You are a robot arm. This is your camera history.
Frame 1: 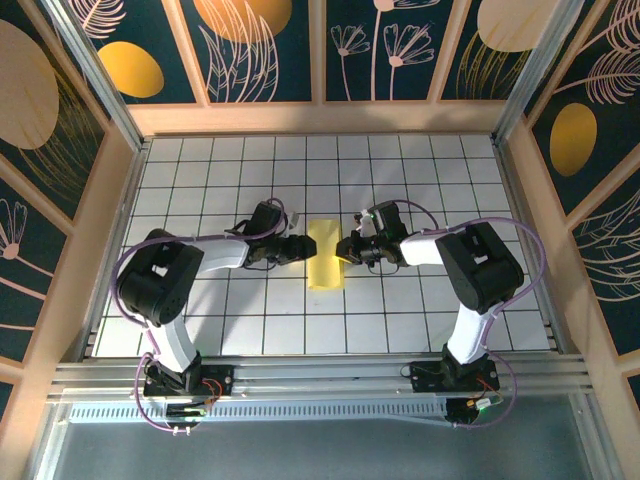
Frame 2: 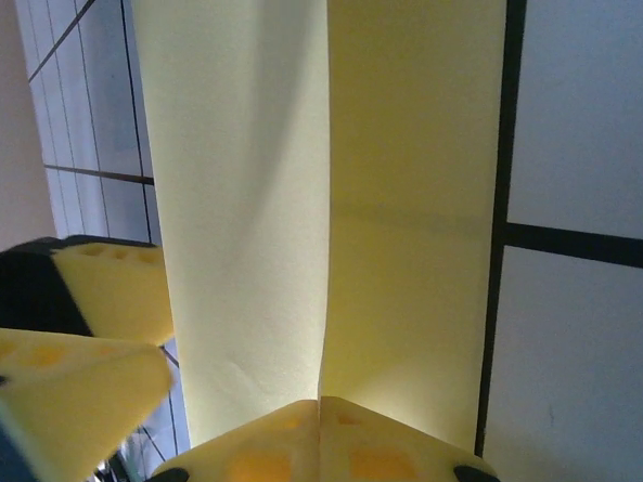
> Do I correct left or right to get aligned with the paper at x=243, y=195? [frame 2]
left
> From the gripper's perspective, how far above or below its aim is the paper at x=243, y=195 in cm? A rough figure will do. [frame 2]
up 3
